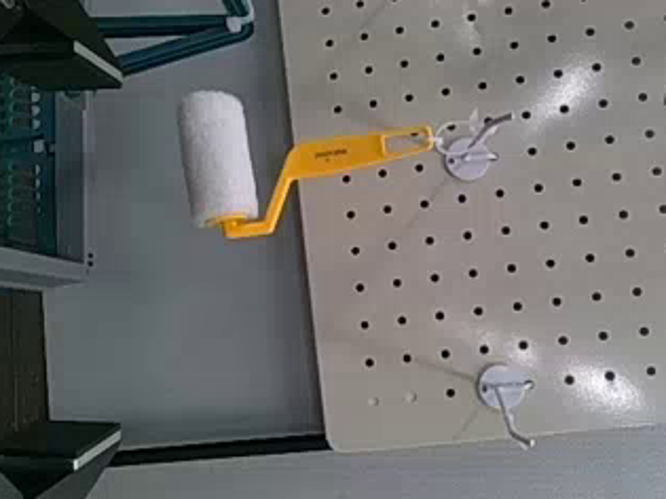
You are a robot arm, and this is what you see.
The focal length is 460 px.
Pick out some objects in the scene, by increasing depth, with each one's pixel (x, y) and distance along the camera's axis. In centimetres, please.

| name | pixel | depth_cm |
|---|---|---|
| yellow paint roller | [216, 161] | 28.2 |
| white hook | [502, 387] | 33.6 |
| white hook | [468, 159] | 35.0 |

